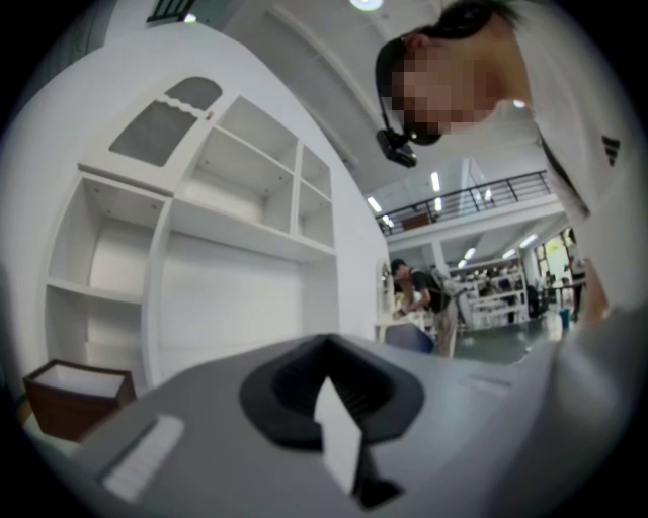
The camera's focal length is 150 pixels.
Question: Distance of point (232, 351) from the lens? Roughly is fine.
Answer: About 49 centimetres

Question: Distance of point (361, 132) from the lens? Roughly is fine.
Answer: About 421 centimetres

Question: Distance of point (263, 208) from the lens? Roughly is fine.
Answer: About 74 centimetres

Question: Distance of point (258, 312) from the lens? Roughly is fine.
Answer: About 63 centimetres

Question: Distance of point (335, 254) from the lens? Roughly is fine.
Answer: About 76 centimetres

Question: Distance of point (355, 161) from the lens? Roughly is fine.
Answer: About 523 centimetres

